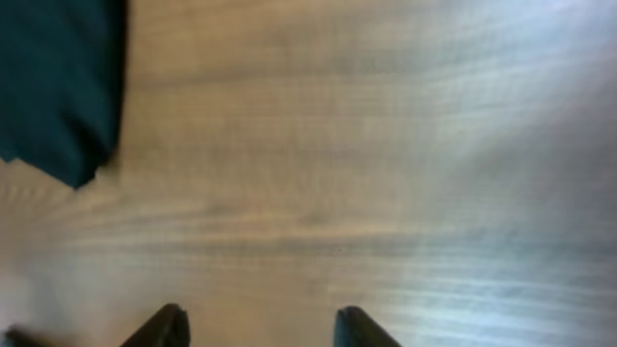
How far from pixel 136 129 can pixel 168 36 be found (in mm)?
78

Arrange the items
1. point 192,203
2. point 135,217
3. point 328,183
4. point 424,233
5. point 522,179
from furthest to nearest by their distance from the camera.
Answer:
point 135,217 → point 192,203 → point 328,183 → point 424,233 → point 522,179

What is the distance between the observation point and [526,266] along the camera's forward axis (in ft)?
0.665

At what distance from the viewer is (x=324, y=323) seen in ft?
0.878

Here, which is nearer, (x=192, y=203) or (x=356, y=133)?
(x=356, y=133)

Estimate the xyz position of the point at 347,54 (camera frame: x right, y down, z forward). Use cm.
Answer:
(1.9, -5.9, 22.0)

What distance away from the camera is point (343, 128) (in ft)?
0.756

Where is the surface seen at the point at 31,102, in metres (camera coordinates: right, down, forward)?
(-0.212, -0.054, 0.311)

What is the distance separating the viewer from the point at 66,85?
0.296m

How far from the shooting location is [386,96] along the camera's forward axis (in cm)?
21.5

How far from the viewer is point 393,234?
231 mm

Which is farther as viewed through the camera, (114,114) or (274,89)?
(114,114)

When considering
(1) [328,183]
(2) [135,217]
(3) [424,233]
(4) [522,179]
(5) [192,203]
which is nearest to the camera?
(4) [522,179]

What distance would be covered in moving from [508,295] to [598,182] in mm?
63

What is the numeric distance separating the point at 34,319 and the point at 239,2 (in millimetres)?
475

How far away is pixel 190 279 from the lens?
0.323 m

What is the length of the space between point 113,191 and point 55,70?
0.106 meters

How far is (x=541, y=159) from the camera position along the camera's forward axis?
0.623 feet

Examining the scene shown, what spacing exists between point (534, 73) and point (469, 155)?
0.136 ft

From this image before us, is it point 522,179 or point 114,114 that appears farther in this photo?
point 114,114

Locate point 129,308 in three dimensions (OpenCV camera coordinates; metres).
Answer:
(-0.161, 0.121, 0.376)

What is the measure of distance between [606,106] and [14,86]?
0.368 metres

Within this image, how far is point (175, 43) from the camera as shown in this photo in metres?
0.275
